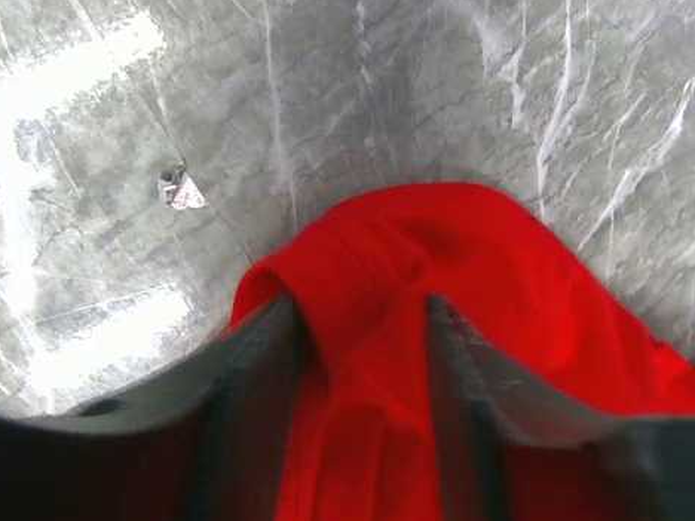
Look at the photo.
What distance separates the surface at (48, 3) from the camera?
13.5 centimeters
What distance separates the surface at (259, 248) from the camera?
16.8 centimeters
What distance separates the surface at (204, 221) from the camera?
16.2 centimeters
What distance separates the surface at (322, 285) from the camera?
14.1 centimeters
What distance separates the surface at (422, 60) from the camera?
15.6 centimeters
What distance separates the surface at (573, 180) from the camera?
17.9 centimeters
